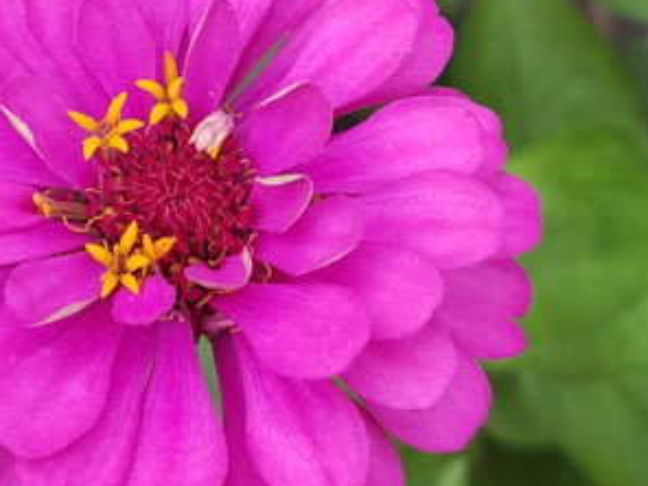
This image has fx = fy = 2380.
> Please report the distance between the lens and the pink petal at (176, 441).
22.7 cm from the camera.
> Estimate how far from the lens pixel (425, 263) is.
It's roughly 22.3 cm from the lens.
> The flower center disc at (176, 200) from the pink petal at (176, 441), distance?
I get 2.8 cm.
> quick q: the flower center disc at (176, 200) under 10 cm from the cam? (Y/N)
N.
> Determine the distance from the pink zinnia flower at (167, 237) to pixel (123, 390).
Straight line: 1.9 cm.
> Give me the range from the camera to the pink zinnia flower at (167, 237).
It's about 24.4 cm away.
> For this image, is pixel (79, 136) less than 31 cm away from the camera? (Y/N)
Y.
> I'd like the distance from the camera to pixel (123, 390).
It's roughly 23.3 cm from the lens.
